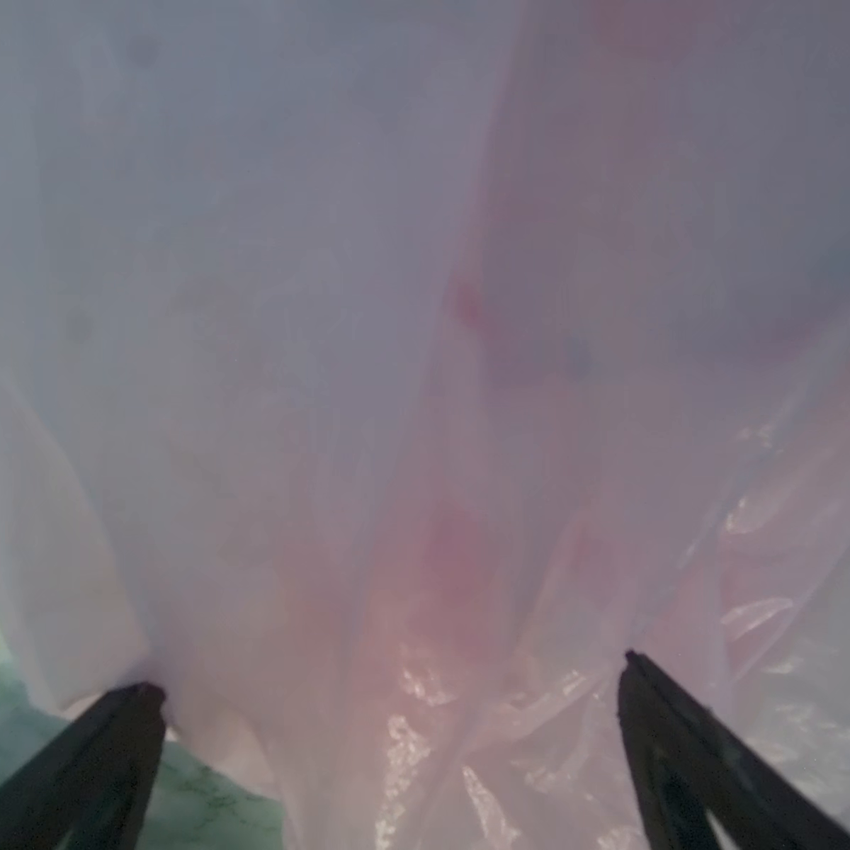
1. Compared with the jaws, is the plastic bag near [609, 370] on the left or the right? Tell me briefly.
The answer is right.
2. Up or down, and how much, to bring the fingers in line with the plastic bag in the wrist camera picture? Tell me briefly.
Around 0.029 m up, I think.
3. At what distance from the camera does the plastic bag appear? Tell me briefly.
The plastic bag sits about 0.157 m away.
